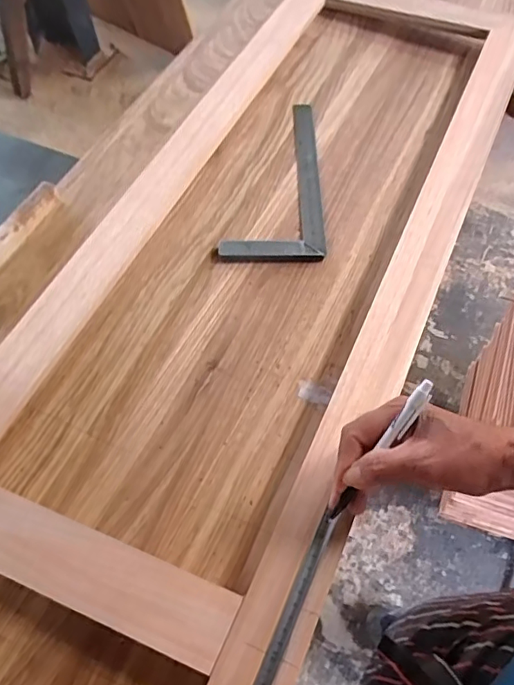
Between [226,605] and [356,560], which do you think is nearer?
[226,605]

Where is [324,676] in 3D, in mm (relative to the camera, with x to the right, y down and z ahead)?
(153, 763, 1140)

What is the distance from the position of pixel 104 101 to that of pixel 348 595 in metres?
1.962

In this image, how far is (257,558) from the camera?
45.3 centimetres

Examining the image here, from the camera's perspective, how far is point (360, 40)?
87.5 centimetres

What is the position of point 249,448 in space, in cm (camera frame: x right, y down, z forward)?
(-0.7, 10.6, 51.8)

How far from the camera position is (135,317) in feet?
1.983

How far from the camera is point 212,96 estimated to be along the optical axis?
76.6cm

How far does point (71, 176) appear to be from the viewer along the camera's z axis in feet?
2.358

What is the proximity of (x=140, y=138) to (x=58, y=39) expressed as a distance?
178.0 centimetres

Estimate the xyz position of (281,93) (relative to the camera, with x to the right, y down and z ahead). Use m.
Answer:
(0.038, -0.367, 0.813)

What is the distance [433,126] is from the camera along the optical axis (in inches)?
30.21

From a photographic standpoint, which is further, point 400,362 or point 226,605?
point 400,362

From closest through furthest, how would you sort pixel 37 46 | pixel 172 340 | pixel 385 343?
pixel 385 343 → pixel 172 340 → pixel 37 46

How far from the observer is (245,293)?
61.8 cm

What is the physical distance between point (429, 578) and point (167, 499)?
1.017 meters

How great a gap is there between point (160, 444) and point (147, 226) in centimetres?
26.7

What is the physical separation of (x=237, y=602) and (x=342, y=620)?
931mm

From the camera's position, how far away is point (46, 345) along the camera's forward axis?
552mm

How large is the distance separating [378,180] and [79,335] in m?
0.431

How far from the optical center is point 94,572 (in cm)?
42.9

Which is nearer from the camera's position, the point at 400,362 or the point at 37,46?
the point at 400,362

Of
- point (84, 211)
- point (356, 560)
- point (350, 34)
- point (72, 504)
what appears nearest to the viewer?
point (72, 504)
